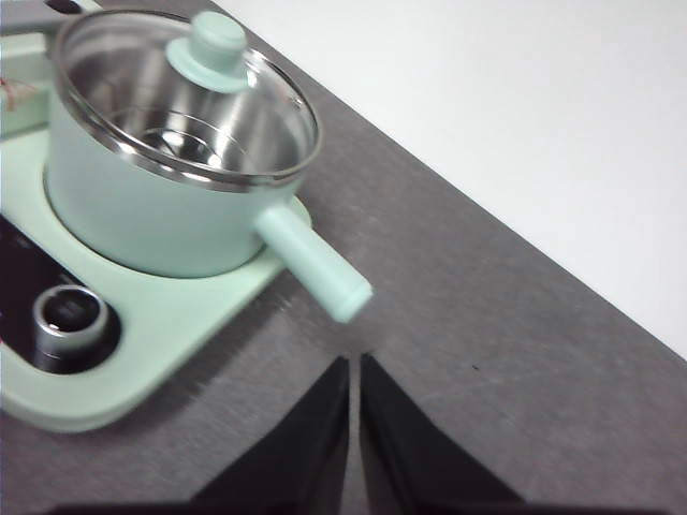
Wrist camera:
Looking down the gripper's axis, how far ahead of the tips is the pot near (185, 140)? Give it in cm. 25.4 centimeters
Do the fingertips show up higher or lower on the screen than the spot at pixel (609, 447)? higher
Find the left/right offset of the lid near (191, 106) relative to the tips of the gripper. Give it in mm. left: 111 millimeters
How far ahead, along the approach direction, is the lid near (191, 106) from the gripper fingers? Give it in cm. 24.7 centimeters
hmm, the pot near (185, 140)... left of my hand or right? left
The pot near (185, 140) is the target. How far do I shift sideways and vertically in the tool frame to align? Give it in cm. left: 12.1 centimeters; up: 2.3 centimeters
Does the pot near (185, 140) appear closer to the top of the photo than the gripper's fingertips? yes
